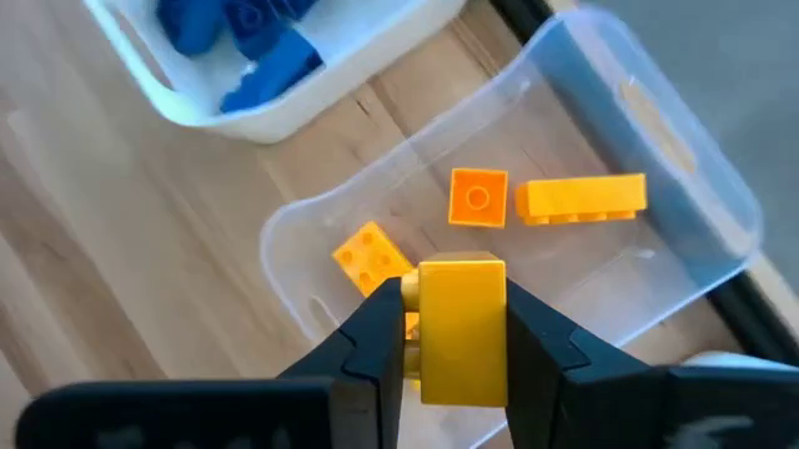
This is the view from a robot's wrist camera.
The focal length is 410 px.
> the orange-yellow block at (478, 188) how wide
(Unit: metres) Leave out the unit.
0.031
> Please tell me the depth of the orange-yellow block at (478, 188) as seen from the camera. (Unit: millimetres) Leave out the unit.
234
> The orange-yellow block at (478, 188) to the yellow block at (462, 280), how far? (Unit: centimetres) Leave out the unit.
15.3
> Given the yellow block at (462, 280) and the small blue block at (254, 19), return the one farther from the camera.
small blue block
